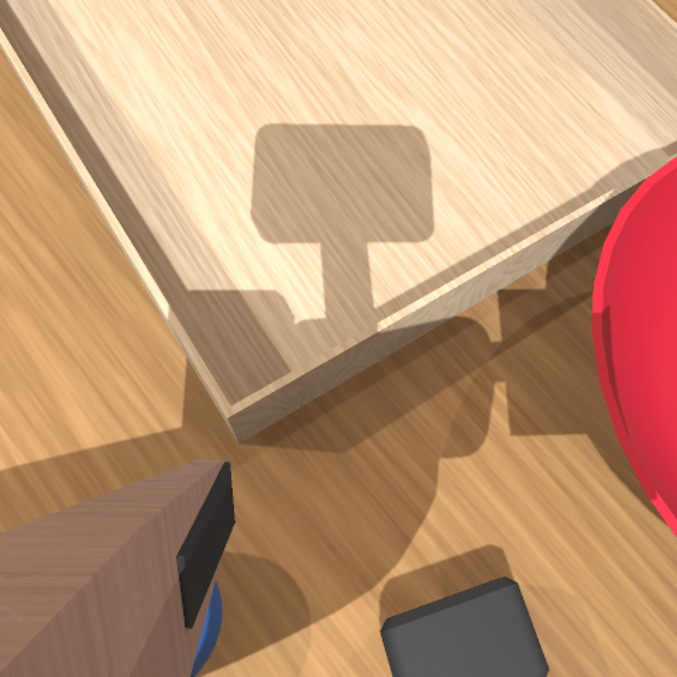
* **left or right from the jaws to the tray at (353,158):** left
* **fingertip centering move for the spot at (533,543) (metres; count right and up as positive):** [0.03, -0.08]
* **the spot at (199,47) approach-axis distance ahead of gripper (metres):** 0.21
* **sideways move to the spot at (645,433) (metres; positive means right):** 0.07
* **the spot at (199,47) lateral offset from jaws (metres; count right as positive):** -0.09
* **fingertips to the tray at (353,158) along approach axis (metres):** 0.18
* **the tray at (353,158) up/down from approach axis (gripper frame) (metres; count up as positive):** 0.03
